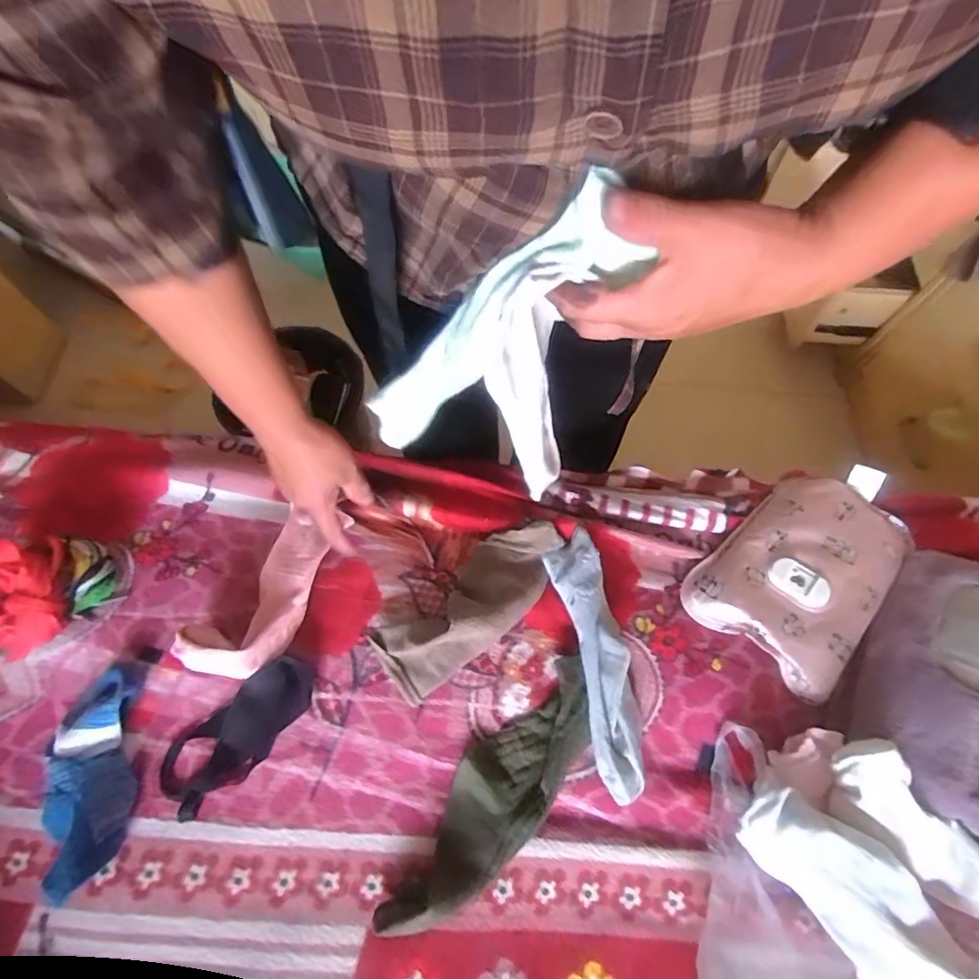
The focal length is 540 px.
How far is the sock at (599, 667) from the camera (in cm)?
51.0
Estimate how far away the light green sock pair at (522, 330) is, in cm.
32.2
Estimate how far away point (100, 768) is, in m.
0.42
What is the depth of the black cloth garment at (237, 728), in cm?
47.1
